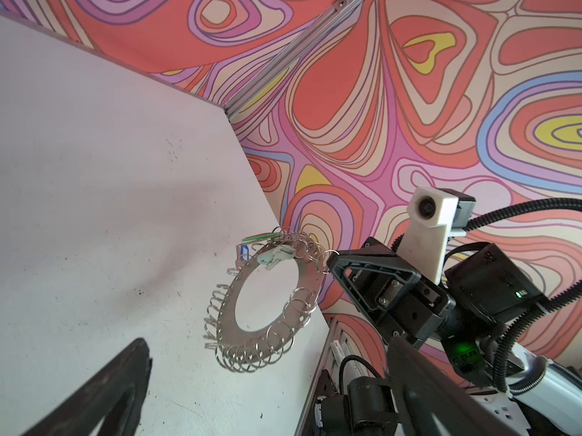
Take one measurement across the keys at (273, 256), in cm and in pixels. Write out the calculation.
True span ≈ 4.2 cm
Edge pixels: (260, 264), (293, 247)
Span in pixels = √((293 - 260)² + (264 - 247)²) = 37 px
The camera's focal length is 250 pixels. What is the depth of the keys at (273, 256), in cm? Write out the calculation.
Distance = focal length · true span / span in pixels = 250 · 4.2 / 37 = 28.4 cm
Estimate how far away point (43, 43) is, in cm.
35.4
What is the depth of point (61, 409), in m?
0.062
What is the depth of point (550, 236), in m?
0.545
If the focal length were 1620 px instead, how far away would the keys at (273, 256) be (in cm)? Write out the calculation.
Distance = focal length · true span / span in pixels = 1620 · 4.2 / 37 = 183.9 cm
